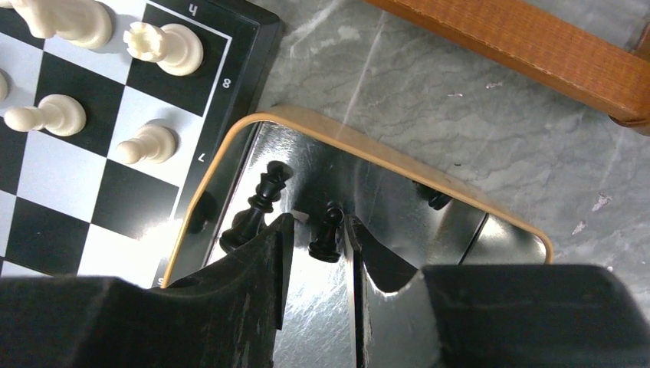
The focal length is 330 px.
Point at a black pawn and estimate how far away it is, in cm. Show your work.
Pixel: (323, 251)
Edge pixels: (323, 261), (328, 209)
Apparent span = sqrt((328 - 323)**2 + (261 - 209)**2) = 52 px
True span ~ 2.4 cm
Depth = focal length * true span / apparent span = 330 * 2.4 / 52 = 15.2 cm
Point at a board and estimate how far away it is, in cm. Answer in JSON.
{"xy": [93, 210], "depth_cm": 14.2}
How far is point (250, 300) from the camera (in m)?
0.090
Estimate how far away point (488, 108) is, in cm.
14.7
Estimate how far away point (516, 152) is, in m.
0.152
